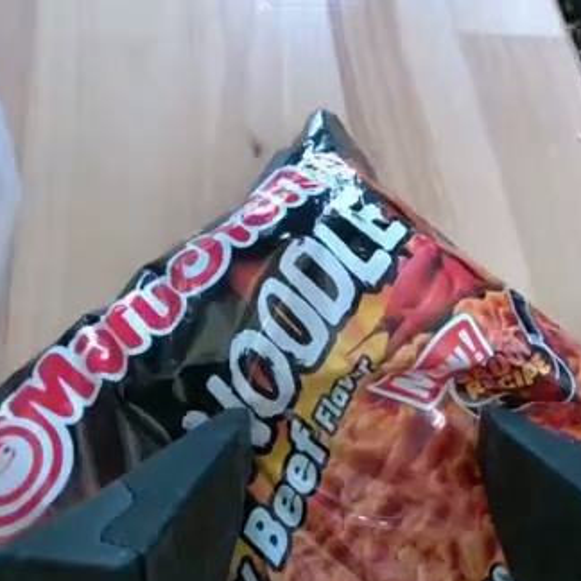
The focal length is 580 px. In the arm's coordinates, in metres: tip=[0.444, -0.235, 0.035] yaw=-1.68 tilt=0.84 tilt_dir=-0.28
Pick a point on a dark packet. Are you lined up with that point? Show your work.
Dark packet: at (320, 359)
Where the gripper would land if lowered vertically: (360, 430)
Gap right in the image: about -0.008 m
Gap up in the image: about 0.012 m
Image right, in the arm's axes = (cos(yaw), sin(yaw)) = (cos(-1.68), sin(-1.68)) = (-0.109, -0.994)
Image up, in the arm's axes = (-sin(yaw), cos(yaw)) = (0.994, -0.109)
Move = gap right * image right + gap up * image up = -0.008 * (-0.109, -0.994) + 0.012 * (0.994, -0.109) = (0.013, 0.007) m
New position = tip + move = (0.444, -0.235) + (0.013, 0.007) = (0.457, -0.228) m
Length of the move = sqrt(0.013^2 + 0.007^2) = 0.015 m
Lined up (within 0.02 m)? 0.015 < 0.02, so yes
